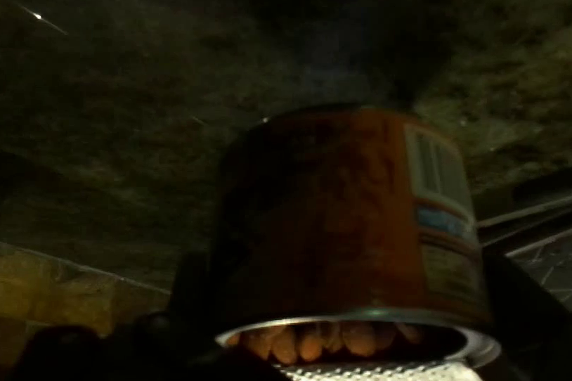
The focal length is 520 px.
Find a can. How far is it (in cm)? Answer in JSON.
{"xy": [345, 240], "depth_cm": 12.2}
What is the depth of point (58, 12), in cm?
18.7
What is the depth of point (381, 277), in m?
0.118
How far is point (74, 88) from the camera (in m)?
0.223
